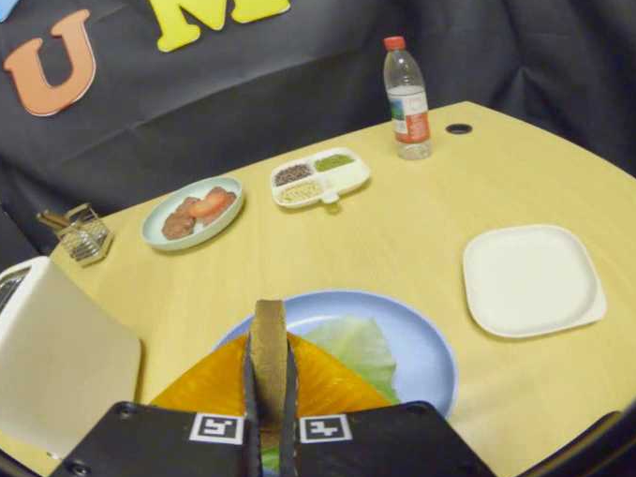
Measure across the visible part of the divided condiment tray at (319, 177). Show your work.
Real size ≈ 16.4 cm
Opposite edges: (271, 195), (365, 165)
Apparent size = √((365 − 271)² + (195 − 165)²) = 99 px
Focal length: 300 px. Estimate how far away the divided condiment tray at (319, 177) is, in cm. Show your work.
Depth = focal length × real size ÷ apparent size = 300 × 16.4 ÷ 99 = 49.7 cm
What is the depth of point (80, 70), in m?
0.613
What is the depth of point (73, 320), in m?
0.187
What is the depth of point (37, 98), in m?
0.615
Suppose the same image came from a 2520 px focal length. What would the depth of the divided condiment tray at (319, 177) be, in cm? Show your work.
Depth = focal length × real size ÷ apparent size = 2520 × 16.4 ÷ 99 = 417.5 cm
